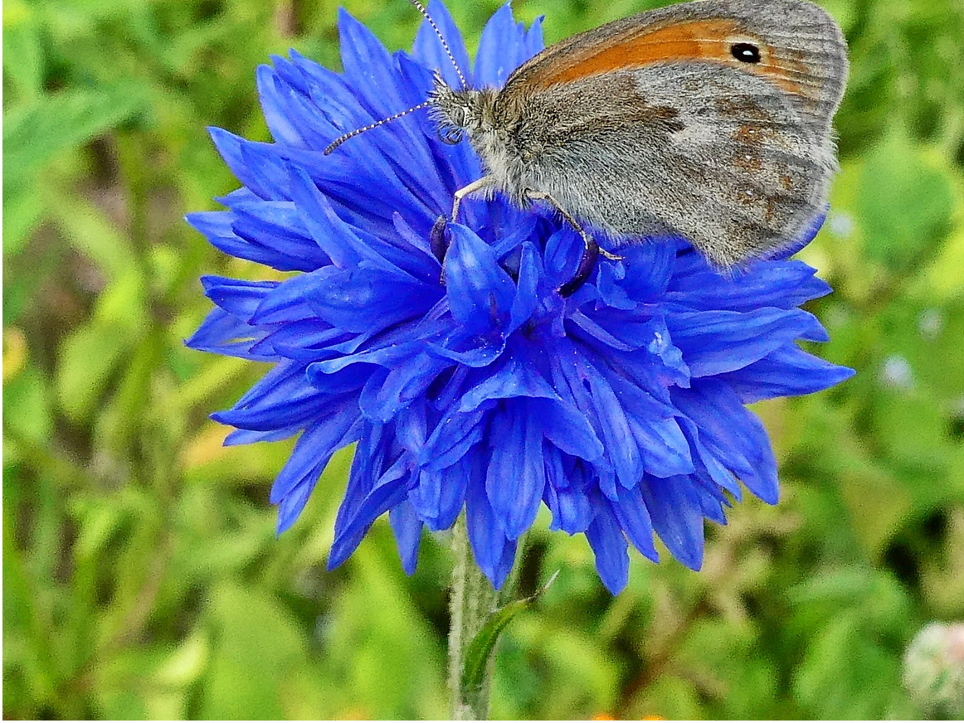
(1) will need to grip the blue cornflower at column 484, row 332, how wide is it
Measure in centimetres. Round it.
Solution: around 4 centimetres
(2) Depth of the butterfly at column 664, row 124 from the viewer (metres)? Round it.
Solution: around 0.10 metres
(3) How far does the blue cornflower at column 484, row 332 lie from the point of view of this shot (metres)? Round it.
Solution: around 0.08 metres
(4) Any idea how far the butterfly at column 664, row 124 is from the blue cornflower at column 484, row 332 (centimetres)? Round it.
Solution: around 2 centimetres
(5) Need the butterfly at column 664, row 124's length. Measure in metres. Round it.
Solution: around 0.03 metres
